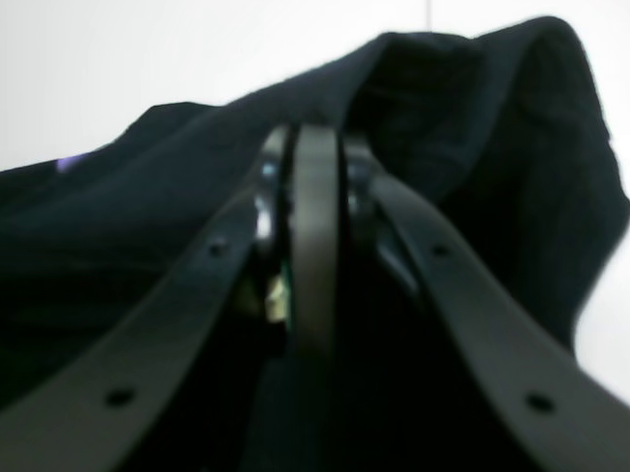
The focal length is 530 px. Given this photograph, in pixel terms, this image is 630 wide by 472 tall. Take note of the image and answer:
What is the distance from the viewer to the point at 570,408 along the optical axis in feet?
0.19

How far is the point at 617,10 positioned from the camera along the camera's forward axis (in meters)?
0.18

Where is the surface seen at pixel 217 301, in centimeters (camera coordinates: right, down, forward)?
(-1.4, 0.9, 7.5)

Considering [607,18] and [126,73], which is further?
[126,73]

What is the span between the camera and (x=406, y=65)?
182 mm

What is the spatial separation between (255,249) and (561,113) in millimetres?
125

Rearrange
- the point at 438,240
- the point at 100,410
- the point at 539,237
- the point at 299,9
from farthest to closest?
the point at 299,9 → the point at 539,237 → the point at 438,240 → the point at 100,410

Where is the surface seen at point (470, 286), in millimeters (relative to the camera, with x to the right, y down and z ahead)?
(23, 7, 77)

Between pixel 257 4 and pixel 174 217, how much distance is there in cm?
11.0

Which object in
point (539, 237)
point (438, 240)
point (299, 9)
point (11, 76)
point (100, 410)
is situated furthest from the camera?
point (11, 76)

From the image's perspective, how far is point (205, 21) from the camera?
26.2 cm

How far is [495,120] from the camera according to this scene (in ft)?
0.55

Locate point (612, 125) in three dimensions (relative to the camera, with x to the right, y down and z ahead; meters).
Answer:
(0.098, -0.037, 0.170)

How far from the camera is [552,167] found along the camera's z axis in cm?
16.5

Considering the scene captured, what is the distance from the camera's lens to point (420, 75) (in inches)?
7.14

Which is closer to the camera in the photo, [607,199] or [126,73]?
[607,199]

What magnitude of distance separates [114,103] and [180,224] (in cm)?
10.1

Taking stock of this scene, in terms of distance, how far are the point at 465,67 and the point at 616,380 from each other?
0.11m

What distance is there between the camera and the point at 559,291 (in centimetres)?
16.5

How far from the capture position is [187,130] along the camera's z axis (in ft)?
0.76

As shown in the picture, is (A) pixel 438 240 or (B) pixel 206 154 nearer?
(A) pixel 438 240

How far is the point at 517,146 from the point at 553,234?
0.03 m

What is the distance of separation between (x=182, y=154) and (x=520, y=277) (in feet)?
0.48
